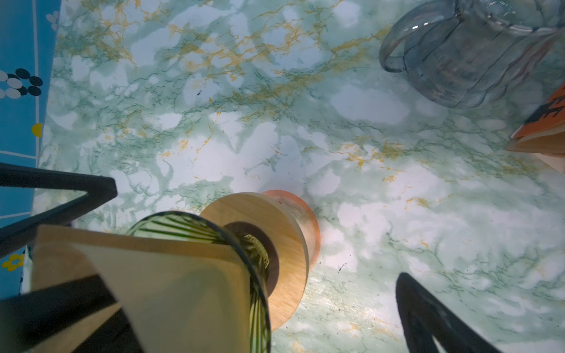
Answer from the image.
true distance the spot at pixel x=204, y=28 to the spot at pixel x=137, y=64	12.6 cm
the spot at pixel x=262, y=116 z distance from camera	25.6 cm
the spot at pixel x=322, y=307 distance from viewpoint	23.4 cm
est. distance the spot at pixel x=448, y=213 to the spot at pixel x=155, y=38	45.1 cm
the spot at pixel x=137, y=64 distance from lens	30.8 cm
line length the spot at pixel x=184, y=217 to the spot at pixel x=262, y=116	18.5 cm
